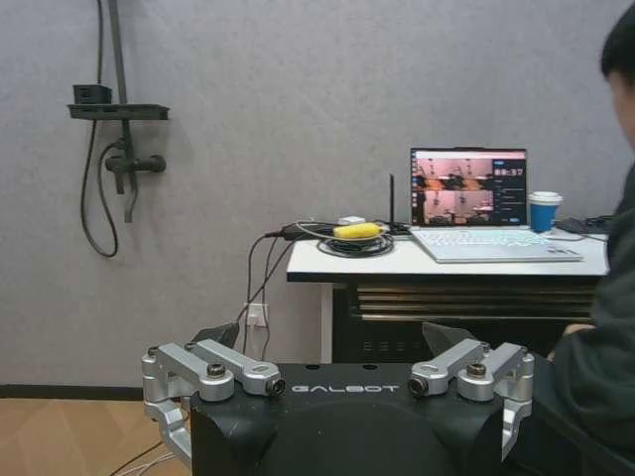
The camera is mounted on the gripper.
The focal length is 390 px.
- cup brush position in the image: can't see any cup brush
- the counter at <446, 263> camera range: 87.5 cm
